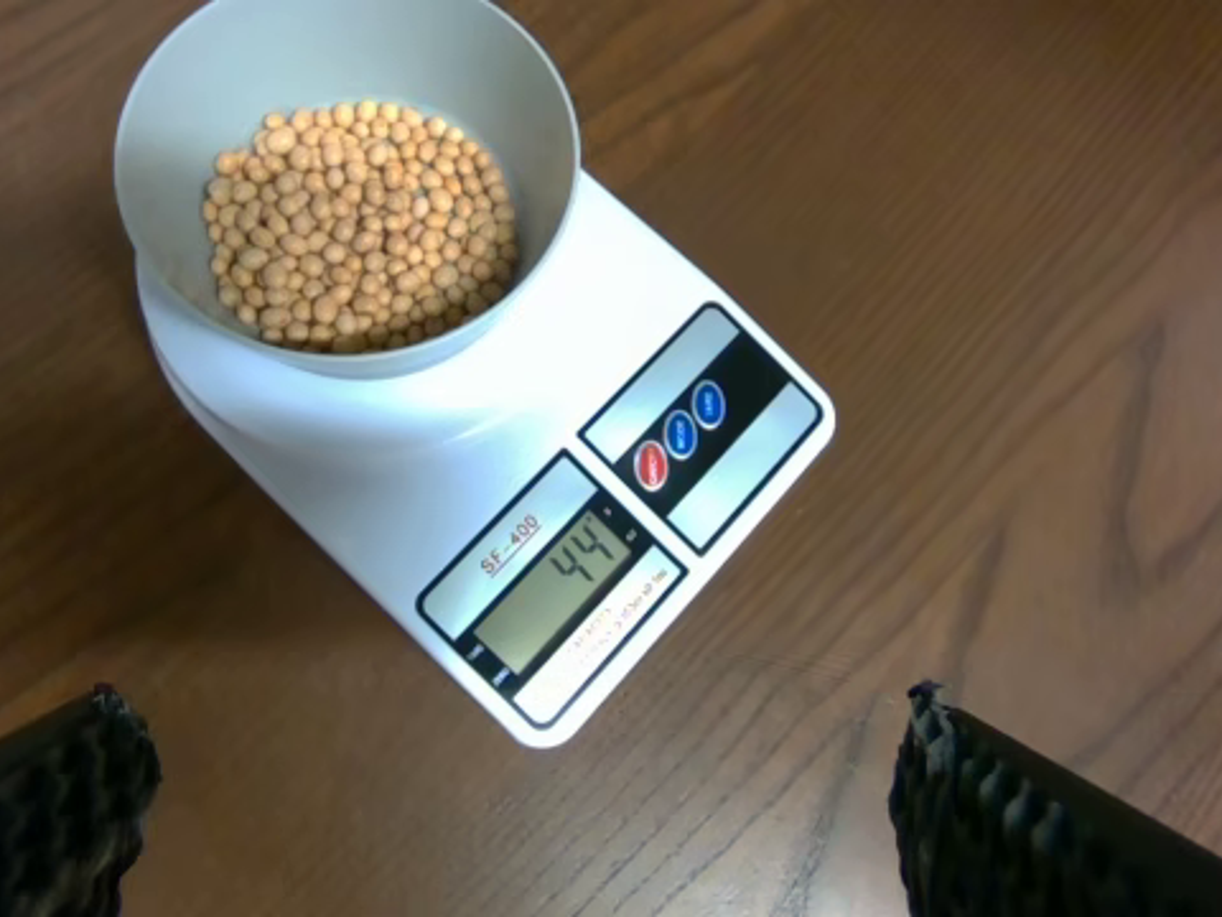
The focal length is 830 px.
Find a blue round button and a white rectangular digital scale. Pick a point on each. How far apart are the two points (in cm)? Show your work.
Blue round button: at (709, 393), depth ≈ 27.3 cm
White rectangular digital scale: at (533, 485), depth ≈ 25.7 cm
Gap across the image ≈ 6.5 cm
Depth gap = 27.3 - 25.7 = 1.6 cm
Total distance = sqrt(gap across the image^2 + depth gap^2) = sqrt(6.5^2 + 1.6^2) = 6.7 cm
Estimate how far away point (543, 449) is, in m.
0.260
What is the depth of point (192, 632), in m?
0.258
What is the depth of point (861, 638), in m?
0.274
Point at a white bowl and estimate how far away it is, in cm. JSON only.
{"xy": [260, 54], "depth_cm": 23.8}
